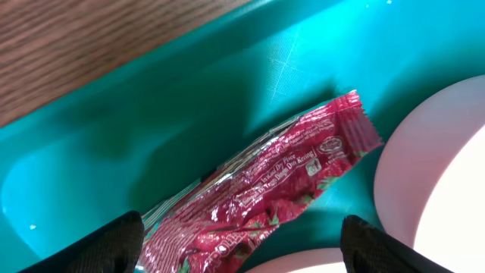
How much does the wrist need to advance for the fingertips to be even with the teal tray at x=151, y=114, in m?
0.039
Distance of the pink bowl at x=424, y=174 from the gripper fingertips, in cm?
6.9
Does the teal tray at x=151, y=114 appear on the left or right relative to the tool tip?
left
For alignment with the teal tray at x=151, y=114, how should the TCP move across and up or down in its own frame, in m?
left by 0.042, up by 0.031
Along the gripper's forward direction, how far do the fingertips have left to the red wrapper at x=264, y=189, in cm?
1.9
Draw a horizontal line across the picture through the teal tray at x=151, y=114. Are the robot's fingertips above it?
no
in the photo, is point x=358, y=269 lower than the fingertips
yes
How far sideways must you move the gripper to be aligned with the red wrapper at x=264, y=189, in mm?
right by 11
